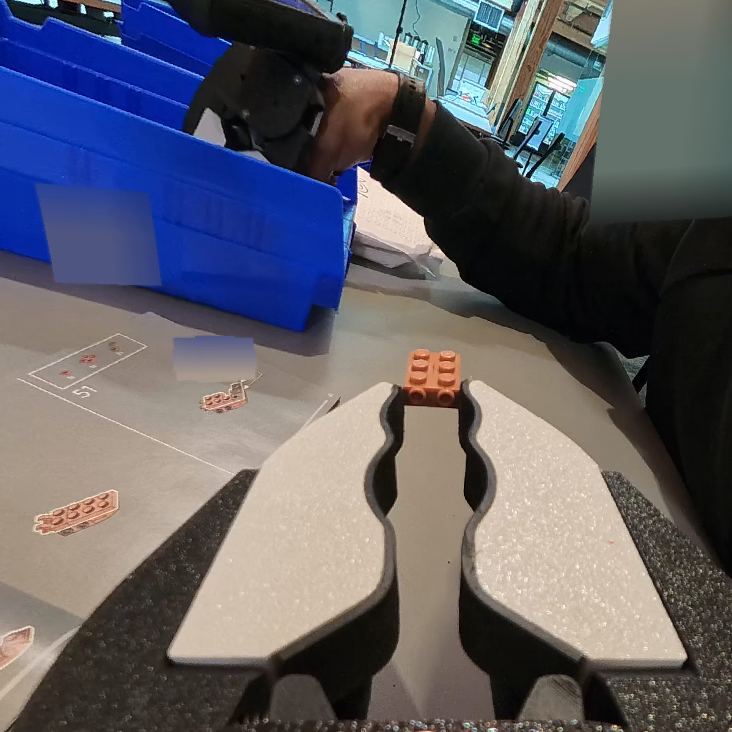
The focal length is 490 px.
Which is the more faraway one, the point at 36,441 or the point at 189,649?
the point at 36,441
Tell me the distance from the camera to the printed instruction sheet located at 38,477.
201 millimetres
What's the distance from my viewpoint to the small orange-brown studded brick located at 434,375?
143 millimetres
